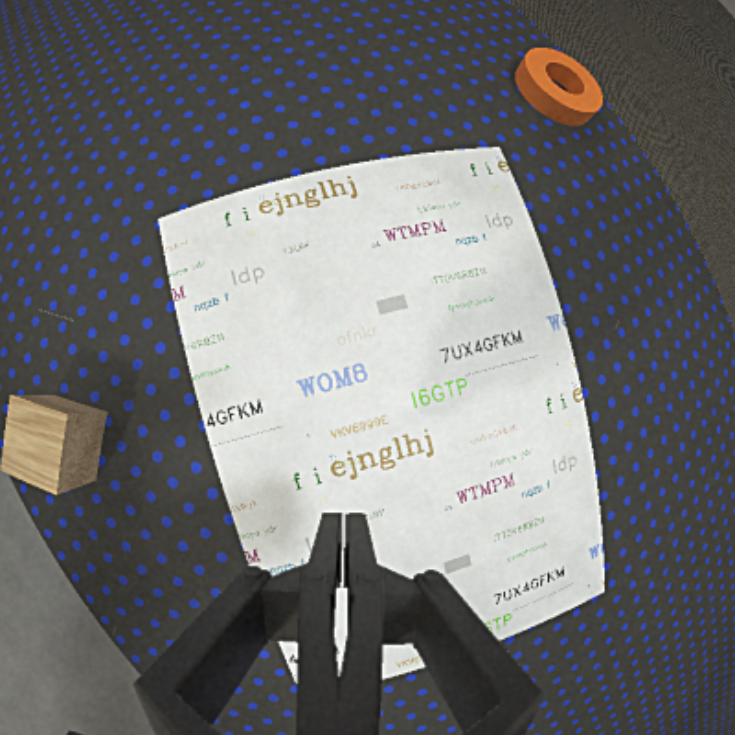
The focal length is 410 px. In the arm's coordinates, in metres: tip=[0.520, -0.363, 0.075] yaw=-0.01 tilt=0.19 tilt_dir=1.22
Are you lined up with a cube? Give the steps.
Cube: pixel (52, 441)
Where the gripper would land: (335, 489)
Offset right in the picture ≈ -0.136 m
Offset up in the picture ≈ 0.025 m
Picture right, in the arm's axes = (cos(yaw), sin(yaw)) = (cos(-0.01), sin(-0.01)) = (1.000, -0.010)
Picture up, in the arm's axes = (-sin(yaw), cos(yaw)) = (0.010, 1.000)
Move = offset right · picture right + offset up · picture up = -0.136 · (1.000, -0.010) + 0.025 · (0.010, 1.000) = (-0.136, 0.026) m
Target = tip + move = (0.520, -0.363) + (-0.136, 0.026) = (0.384, -0.337) m
Length of the move = √((-0.136)² + 0.026²) = 0.138 m
Lined up (within 0.02 m)? 0.138 ≥ 0.02, so no
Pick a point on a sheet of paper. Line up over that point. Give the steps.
Sheet of paper: pixel (394, 381)
Where the gripper would land: (335, 489)
Offset right in the picture ≈ 0.028 m
Offset up in the picture ≈ 0.055 m
Picture right, in the arm's axes = (cos(yaw), sin(yaw)) = (cos(-0.01), sin(-0.01)) = (1.000, -0.010)
Picture up, in the arm's axes = (-sin(yaw), cos(yaw)) = (0.010, 1.000)
Move = offset right · picture right + offset up · picture up = 0.028 · (1.000, -0.010) + 0.055 · (0.010, 1.000) = (0.029, 0.055) m
Target = tip + move = (0.520, -0.363) + (0.029, 0.055) = (0.549, -0.308) m
Length of the move = √(0.029² + 0.055²) = 0.062 m
Lined up before the move (within 0.02 m)? 0.062 ≥ 0.02, so no
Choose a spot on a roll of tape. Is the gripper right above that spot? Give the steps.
Roll of tape: pixel (550, 94)
Where the gripper would land: (335, 489)
Offset right in the picture ≈ 0.135 m
Offset up in the picture ≈ 0.251 m
Picture right, in the arm's axes = (cos(yaw), sin(yaw)) = (cos(-0.01), sin(-0.01)) = (1.000, -0.010)
Picture up, in the arm's axes = (-sin(yaw), cos(yaw)) = (0.010, 1.000)
Move = offset right · picture right + offset up · picture up = 0.135 · (1.000, -0.010) + 0.251 · (0.010, 1.000) = (0.138, 0.250) m
Target = tip + move = (0.520, -0.363) + (0.138, 0.250) = (0.658, -0.113) m
Length of the move = √(0.138² + 0.250²) = 0.286 m
Lined up (within 0.02 m)? 0.286 ≥ 0.02, so no
